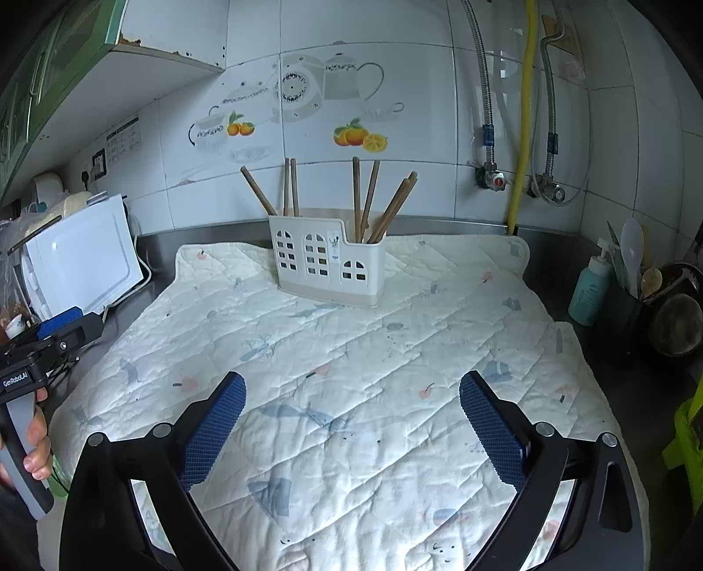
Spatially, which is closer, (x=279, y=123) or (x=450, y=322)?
(x=450, y=322)

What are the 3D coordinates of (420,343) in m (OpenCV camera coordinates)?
(0.092, 0.060, 0.349)

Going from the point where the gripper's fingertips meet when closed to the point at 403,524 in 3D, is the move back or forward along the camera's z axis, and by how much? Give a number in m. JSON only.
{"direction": "forward", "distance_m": 0.026}

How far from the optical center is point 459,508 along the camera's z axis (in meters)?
0.160

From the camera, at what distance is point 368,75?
366 mm

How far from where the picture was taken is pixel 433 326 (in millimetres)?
381

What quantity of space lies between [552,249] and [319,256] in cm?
48.4

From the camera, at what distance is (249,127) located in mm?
436

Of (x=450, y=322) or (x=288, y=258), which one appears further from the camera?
(x=288, y=258)

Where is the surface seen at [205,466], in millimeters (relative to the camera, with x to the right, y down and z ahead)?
(-48, 55, 67)

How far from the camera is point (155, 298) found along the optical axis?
53.4cm

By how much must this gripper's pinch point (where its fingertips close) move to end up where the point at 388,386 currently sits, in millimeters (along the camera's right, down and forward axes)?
(41, 61, 161)

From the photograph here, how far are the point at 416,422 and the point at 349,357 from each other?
123 mm

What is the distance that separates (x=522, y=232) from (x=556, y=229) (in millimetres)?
107

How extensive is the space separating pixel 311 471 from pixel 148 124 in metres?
0.780

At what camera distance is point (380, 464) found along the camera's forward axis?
20.7 cm

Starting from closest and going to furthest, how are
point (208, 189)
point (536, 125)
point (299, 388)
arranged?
point (299, 388)
point (536, 125)
point (208, 189)

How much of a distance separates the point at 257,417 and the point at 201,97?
620 mm

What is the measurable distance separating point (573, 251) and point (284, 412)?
2.097 ft

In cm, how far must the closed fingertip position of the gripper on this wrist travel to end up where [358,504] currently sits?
14.0

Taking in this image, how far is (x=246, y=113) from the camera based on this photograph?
420 millimetres

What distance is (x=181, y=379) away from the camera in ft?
0.964

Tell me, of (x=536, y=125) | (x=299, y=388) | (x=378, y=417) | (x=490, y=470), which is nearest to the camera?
(x=490, y=470)

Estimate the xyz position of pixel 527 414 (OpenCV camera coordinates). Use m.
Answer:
(0.191, 0.125, 0.228)

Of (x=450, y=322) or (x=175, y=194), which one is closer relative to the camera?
(x=450, y=322)

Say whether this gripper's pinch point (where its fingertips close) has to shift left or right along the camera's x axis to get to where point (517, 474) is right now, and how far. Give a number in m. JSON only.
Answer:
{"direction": "right", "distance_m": 0.048}

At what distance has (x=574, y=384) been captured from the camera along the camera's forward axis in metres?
0.246
